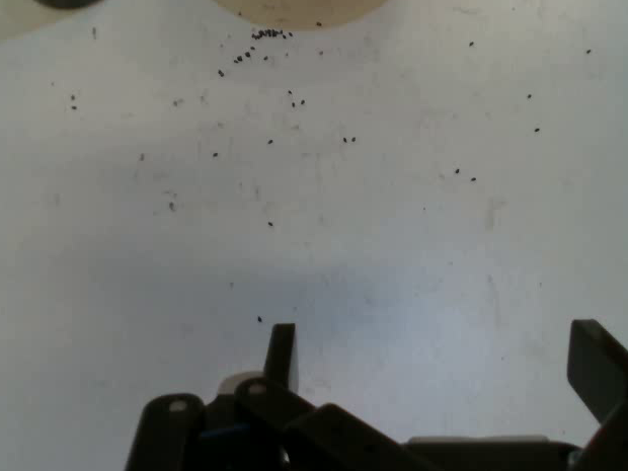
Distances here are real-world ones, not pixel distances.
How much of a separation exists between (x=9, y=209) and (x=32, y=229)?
2.0 centimetres

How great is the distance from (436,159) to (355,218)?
62 mm

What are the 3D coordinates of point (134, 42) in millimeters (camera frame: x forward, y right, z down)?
(397, -116, -125)

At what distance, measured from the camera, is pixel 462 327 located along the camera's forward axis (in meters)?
0.331

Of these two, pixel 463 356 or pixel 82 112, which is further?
pixel 82 112

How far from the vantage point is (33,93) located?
0.384 m

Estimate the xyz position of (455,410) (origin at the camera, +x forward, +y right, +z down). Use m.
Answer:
(0.316, 0.072, 0.090)

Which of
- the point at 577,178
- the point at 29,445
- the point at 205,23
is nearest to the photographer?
the point at 29,445

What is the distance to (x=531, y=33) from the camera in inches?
15.68

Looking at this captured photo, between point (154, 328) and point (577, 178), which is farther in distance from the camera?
point (577, 178)

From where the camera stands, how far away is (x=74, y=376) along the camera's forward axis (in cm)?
32.3

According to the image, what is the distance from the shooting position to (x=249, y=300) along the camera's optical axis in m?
0.337

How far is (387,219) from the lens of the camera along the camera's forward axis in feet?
1.158

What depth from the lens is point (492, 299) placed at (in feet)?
1.103

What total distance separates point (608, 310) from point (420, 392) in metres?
0.112

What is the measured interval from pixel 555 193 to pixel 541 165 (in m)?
0.019

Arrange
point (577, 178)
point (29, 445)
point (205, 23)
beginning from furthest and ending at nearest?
point (205, 23) > point (577, 178) > point (29, 445)

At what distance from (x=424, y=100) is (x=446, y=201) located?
6.9cm

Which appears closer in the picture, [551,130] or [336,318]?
[336,318]

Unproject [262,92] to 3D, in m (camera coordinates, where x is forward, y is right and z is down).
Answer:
(0.383, -0.032, -0.089)

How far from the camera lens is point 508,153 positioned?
36.8 centimetres

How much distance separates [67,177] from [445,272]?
0.741ft

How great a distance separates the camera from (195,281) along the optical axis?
13.41 inches
